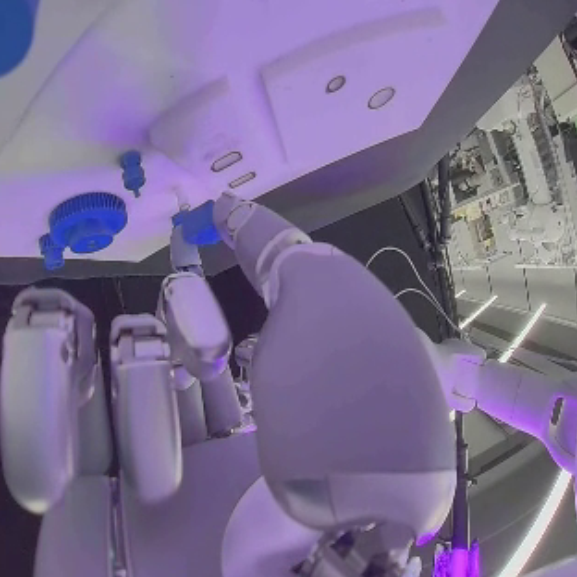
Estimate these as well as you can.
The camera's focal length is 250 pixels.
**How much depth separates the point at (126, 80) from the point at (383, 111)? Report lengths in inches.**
That's about 4.0 inches.

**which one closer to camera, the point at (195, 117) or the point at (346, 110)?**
The point at (195, 117), by the look of it.

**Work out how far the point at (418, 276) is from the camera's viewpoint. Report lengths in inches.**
26.5 inches, roughly.

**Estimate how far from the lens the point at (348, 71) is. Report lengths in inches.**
Roughly 4.8 inches from the viewpoint.

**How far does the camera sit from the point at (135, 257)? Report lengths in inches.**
Depth: 11.6 inches.

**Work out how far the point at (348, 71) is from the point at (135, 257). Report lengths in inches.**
About 12.1 inches, straight-line.

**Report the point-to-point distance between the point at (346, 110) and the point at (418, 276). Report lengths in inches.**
Looks like 24.3 inches.

